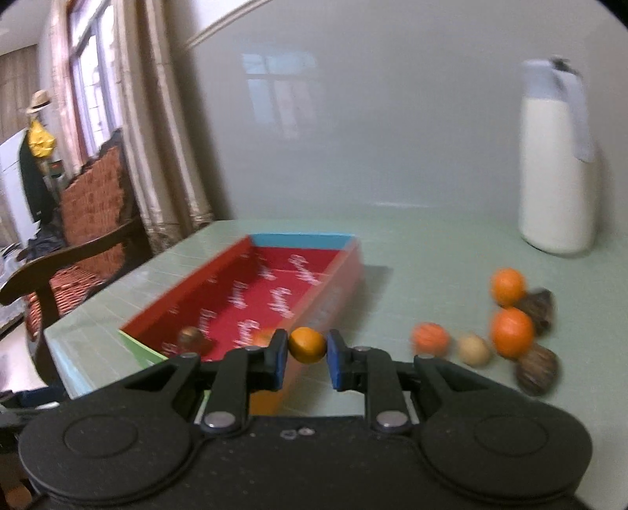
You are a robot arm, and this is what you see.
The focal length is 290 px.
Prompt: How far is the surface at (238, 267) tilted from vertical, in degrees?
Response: 7 degrees

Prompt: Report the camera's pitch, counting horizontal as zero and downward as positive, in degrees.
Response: 24 degrees

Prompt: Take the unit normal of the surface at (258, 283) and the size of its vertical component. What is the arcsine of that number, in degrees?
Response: 88 degrees

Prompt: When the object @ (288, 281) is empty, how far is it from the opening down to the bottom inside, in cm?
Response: 5.4 cm

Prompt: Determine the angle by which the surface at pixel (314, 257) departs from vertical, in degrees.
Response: 4 degrees

